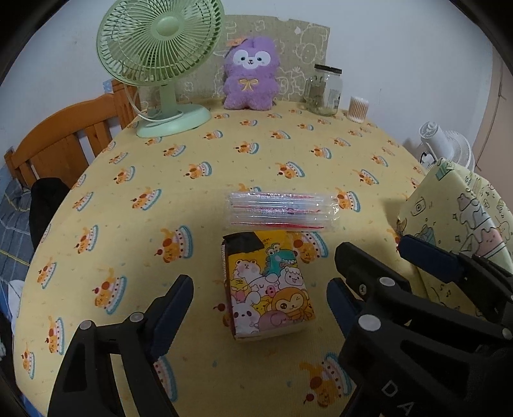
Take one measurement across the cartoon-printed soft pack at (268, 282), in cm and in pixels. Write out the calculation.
True size ≈ 4.9 cm
Edges: (225, 289), (302, 277)
Size in the image = √((302 − 225)² + (289 − 277)²) = 78 px
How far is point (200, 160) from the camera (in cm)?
25.7
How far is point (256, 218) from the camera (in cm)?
17.5
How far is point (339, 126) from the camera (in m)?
0.40
